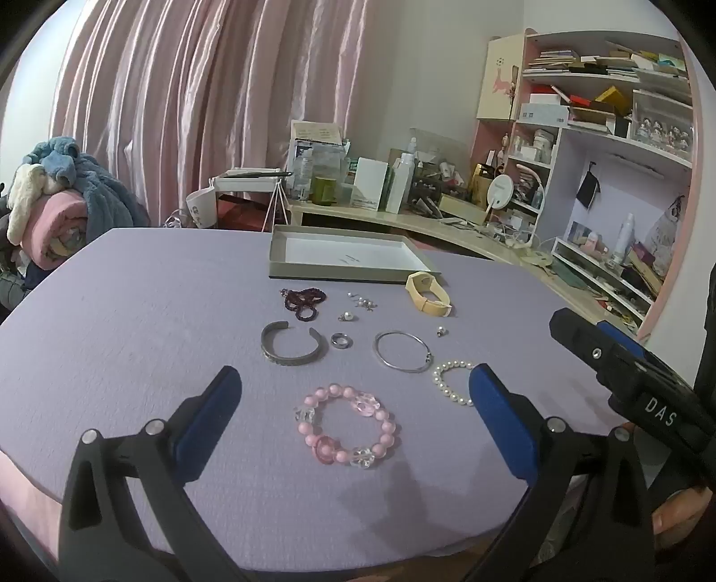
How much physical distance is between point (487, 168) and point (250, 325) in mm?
1341

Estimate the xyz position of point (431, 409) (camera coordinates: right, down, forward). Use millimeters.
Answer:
(72, 114, 244)

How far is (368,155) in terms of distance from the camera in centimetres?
119.5

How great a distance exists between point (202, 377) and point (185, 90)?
1.187 metres

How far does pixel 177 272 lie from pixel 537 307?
69.1 centimetres

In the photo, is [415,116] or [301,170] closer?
[301,170]

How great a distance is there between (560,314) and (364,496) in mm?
179

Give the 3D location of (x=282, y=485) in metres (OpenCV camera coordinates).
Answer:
(-0.054, 0.138, 0.158)

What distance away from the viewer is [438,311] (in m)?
0.395

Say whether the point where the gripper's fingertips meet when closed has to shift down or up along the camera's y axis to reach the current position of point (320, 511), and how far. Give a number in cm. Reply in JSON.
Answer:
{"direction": "down", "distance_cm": 11.6}

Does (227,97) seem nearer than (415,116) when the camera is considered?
Yes

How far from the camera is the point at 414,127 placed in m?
1.156

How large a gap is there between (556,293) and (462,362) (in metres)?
0.528

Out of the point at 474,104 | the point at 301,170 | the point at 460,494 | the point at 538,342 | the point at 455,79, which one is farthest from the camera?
the point at 474,104

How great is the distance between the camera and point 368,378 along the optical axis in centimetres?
27.0

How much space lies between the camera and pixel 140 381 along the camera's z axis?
19.5cm

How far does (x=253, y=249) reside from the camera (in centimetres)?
49.1

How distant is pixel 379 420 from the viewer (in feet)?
0.737

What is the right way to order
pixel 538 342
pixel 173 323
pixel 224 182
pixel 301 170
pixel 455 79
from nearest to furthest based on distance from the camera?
pixel 173 323 → pixel 538 342 → pixel 224 182 → pixel 301 170 → pixel 455 79

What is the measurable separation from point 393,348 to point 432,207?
0.944 m

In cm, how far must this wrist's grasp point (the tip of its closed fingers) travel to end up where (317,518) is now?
12.2

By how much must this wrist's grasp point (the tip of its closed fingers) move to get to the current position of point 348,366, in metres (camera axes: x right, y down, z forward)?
(-0.009, 0.042, 0.150)

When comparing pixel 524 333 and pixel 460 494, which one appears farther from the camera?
pixel 524 333

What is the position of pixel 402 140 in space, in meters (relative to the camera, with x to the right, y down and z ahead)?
(0.224, -0.741, 1.183)

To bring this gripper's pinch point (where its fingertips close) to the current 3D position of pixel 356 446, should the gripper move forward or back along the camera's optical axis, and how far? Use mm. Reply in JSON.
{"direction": "forward", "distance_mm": 69}

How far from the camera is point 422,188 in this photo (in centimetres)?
116.7

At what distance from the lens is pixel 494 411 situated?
8.7 centimetres
